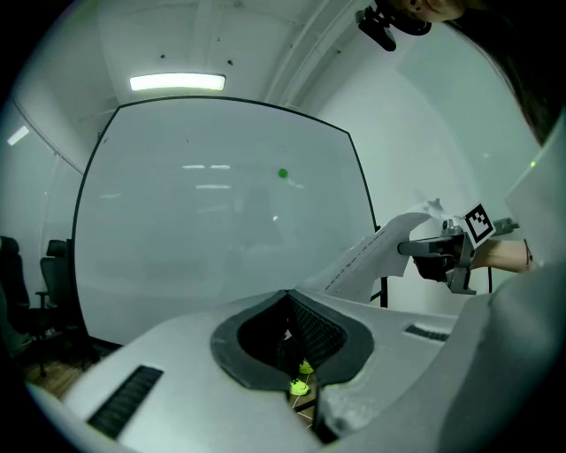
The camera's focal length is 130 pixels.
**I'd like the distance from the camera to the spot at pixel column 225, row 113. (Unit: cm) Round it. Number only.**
40

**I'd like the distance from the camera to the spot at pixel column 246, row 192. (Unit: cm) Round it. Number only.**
38

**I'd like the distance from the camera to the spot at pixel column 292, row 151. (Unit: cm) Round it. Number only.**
47

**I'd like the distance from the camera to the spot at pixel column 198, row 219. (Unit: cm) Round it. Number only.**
32

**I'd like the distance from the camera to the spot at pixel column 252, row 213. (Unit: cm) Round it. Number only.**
37

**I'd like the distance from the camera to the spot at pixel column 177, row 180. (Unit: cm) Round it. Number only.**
31

